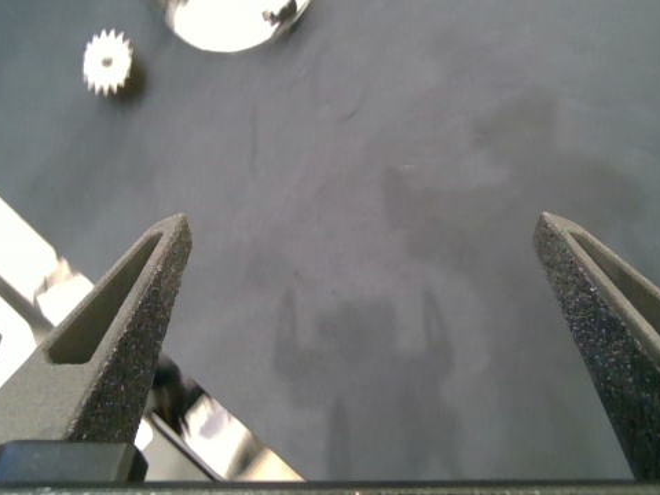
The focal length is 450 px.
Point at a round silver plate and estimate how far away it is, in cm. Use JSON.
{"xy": [224, 26], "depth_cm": 36.7}
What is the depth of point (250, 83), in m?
0.368
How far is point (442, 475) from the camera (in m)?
0.322
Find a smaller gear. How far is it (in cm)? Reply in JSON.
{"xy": [109, 48], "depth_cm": 37.6}
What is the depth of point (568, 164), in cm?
33.1
